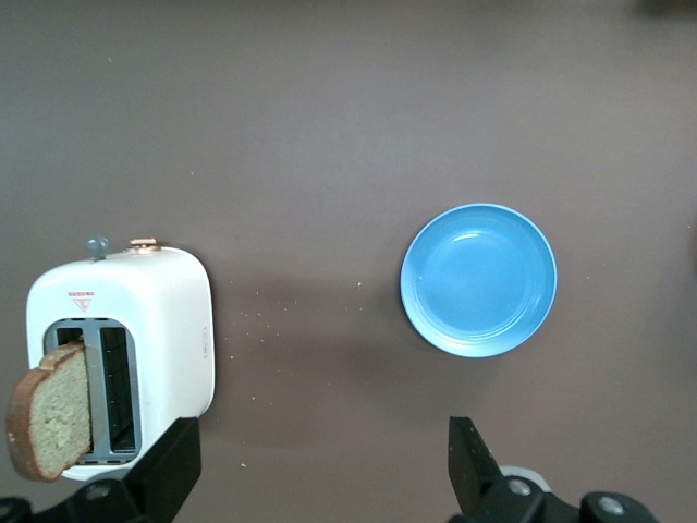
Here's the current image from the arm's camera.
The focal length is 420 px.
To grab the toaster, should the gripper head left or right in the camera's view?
Left

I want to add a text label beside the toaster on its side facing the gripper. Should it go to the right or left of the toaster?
Right

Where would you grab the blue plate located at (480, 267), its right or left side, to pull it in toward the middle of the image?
Left

